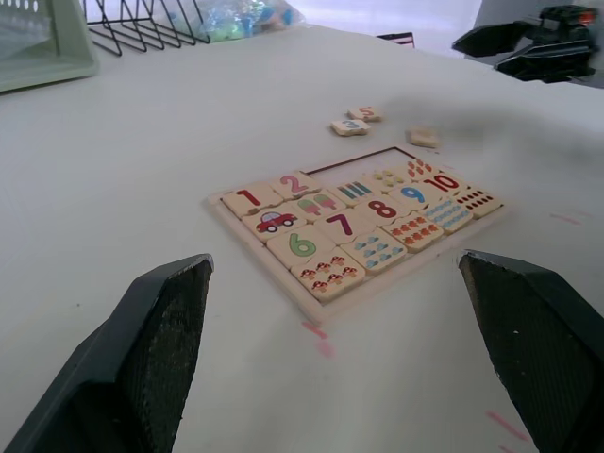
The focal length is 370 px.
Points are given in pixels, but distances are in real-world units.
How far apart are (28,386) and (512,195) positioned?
1.101 ft

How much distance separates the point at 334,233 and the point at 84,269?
143 millimetres

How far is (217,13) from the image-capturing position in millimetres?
610

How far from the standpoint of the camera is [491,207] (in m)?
0.28

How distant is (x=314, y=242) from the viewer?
226mm

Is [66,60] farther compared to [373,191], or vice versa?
[66,60]

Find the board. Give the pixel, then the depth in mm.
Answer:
(360, 226), 243 mm

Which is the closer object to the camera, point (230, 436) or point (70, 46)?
point (230, 436)

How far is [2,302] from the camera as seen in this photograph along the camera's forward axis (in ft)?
0.57

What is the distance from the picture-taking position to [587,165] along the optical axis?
1.187 feet

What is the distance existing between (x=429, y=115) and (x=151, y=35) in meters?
0.47

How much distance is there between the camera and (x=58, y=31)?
425 mm

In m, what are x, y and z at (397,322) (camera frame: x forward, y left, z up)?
(0.190, -0.049, -0.049)

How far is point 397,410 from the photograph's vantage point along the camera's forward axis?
0.15 meters

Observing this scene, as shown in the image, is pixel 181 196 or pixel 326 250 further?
pixel 181 196

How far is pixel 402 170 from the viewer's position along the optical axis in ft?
1.02

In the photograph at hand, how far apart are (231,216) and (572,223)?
25.4cm

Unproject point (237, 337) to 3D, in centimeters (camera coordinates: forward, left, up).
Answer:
(17.3, 3.1, -5.2)
